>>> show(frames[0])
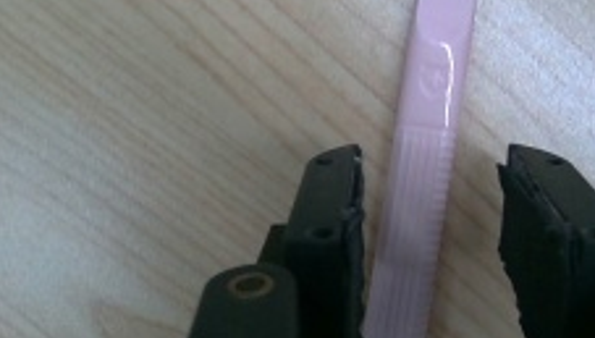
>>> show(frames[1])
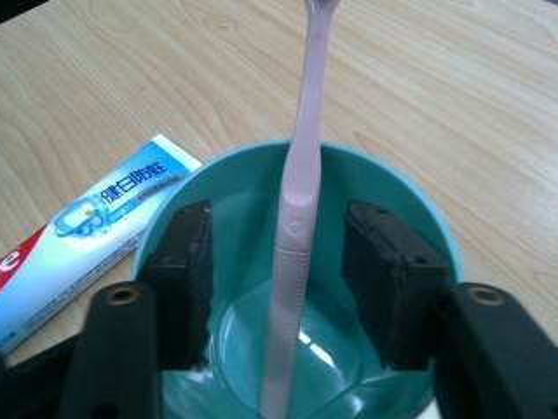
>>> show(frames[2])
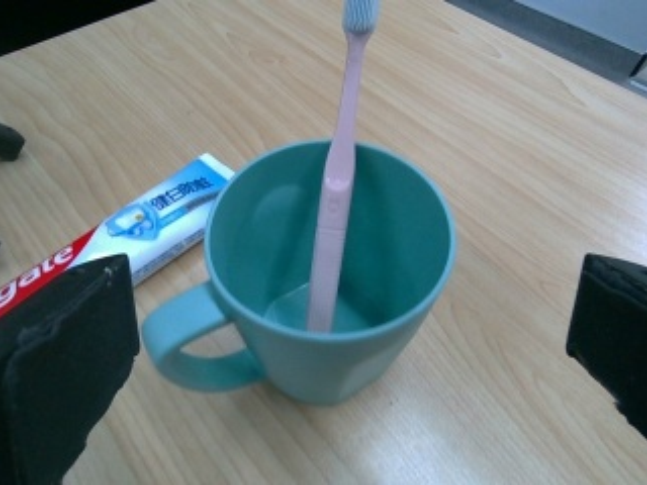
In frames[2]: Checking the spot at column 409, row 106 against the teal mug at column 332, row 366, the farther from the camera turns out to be the spot at column 409, row 106.
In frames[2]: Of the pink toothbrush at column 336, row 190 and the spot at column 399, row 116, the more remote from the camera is the spot at column 399, row 116.
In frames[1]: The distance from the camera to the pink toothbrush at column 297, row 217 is 0.098 meters.
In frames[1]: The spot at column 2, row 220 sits 0.227 meters from the camera.
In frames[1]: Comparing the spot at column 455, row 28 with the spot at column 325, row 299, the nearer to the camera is the spot at column 325, row 299.
